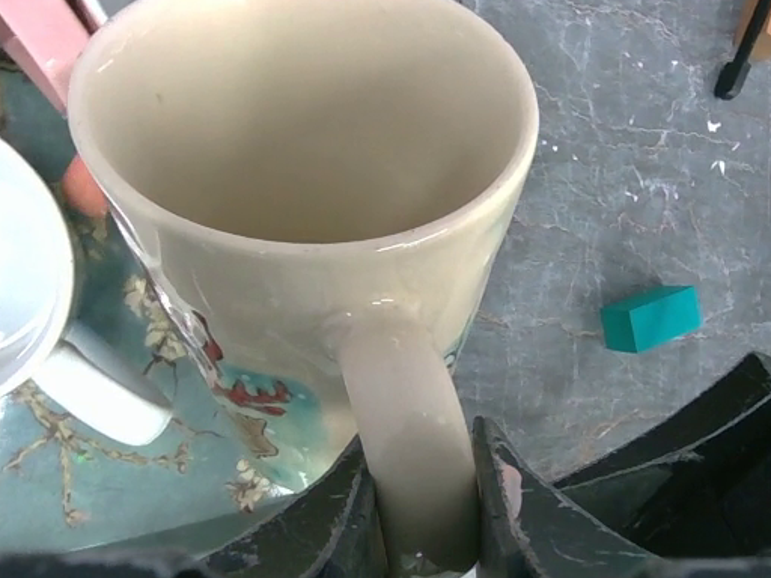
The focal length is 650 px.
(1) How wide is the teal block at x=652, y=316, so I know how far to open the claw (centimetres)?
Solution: 2.9 cm
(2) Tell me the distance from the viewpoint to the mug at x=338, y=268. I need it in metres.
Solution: 0.110 m
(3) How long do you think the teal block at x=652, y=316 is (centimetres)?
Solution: 5.6 cm
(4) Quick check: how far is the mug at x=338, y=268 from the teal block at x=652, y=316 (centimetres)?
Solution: 28.3 cm
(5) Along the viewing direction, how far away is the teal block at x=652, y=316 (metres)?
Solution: 0.359 m
